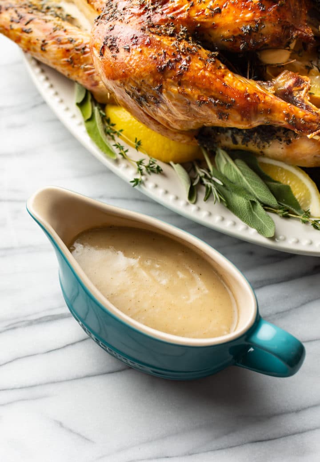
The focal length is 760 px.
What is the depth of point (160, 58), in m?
0.527
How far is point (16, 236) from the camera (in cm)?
60.6
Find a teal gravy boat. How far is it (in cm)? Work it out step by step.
Pixel: (140, 337)
Edges: (26, 205), (285, 376)
Size in the image = √((285 - 26)² + (376 - 205)²) = 310 px
Physical size ≈ 19.9 cm
Distance = focal length × physical size / size in the image = 760 × 19.9 / 310 = 48.8 cm
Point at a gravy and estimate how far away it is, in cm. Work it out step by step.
Pixel: (156, 281)
Edges: (76, 238), (235, 323)
Size in the image = √((235 - 76)² + (323 - 238)²) = 180 px
Physical size ≈ 12.0 cm
Distance = focal length × physical size / size in the image = 760 × 12.0 / 180 = 50.7 cm
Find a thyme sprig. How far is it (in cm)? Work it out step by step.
Pixel: (113, 135)
Edges: (75, 94), (147, 174)
Size in the image = √((147 - 75)² + (174 - 94)²) = 108 px
Physical size ≈ 8.7 cm
Distance = focal length × physical size / size in the image = 760 × 8.7 / 108 = 61.2 cm
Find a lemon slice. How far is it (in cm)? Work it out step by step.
Pixel: (151, 138)
Edges: (105, 110), (193, 160)
Size in the image = √((193 - 105)² + (160 - 110)²) = 101 px
Physical size ≈ 8.1 cm
Distance = focal length × physical size / size in the image = 760 × 8.1 / 101 = 61.0 cm
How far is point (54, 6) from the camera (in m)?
0.649
